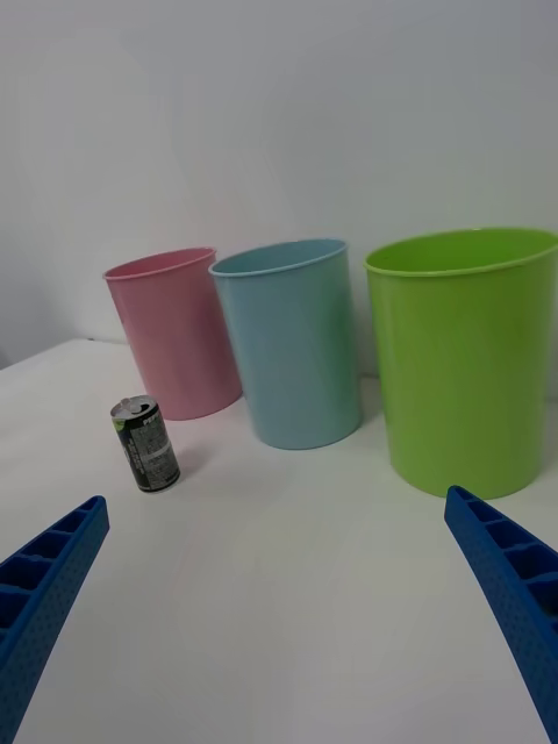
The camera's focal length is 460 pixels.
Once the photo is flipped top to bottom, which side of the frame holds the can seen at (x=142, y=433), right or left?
Left
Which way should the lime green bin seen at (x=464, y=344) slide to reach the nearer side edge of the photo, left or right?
Right
